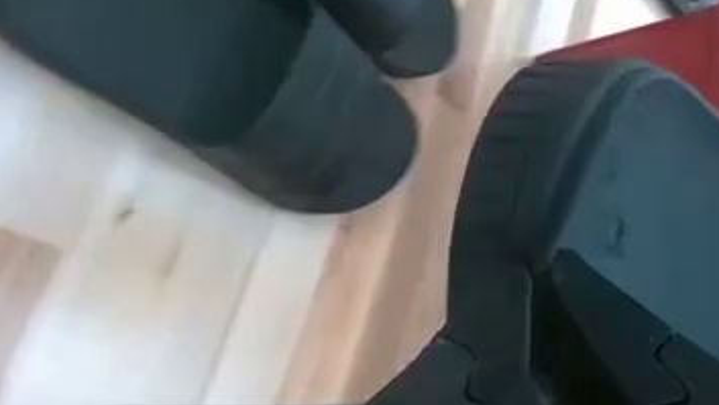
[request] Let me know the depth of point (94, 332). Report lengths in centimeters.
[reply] approximately 34 centimeters
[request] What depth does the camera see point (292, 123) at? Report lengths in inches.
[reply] approximately 13 inches
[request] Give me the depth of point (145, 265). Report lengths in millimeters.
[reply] approximately 358 millimeters
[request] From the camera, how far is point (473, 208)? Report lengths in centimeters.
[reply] approximately 11 centimeters
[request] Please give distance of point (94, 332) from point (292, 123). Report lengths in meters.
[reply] approximately 0.14 meters
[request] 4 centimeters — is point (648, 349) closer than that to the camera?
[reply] no
